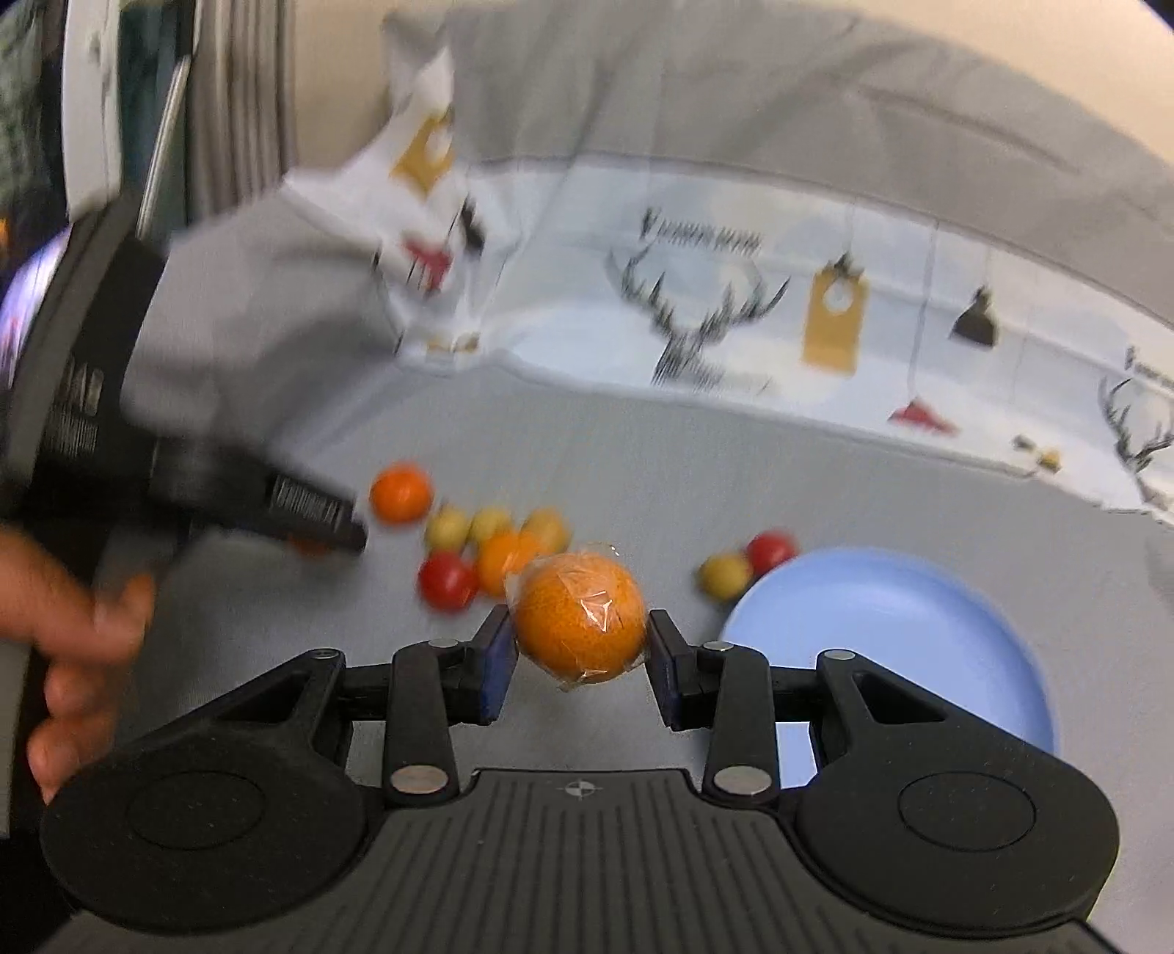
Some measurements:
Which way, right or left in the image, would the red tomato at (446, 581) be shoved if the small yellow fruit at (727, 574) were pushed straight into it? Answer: left
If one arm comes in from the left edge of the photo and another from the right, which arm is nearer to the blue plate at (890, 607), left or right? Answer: right
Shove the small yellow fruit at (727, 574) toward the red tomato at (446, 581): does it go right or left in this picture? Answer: left
